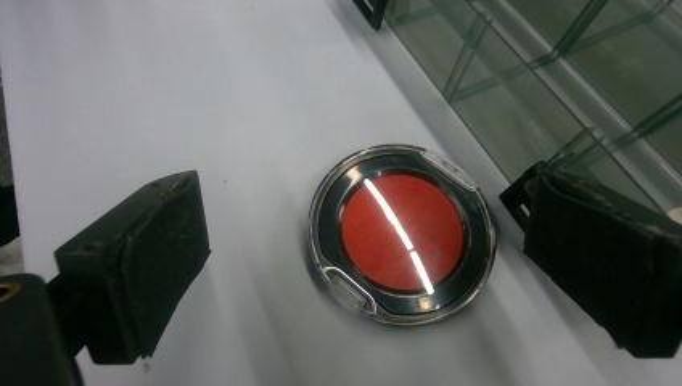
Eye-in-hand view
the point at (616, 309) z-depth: 68 millimetres.
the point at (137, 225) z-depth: 65 millimetres.
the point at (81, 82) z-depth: 145 millimetres.
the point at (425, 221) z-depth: 118 millimetres.
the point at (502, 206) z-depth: 127 millimetres.
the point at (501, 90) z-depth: 112 millimetres.
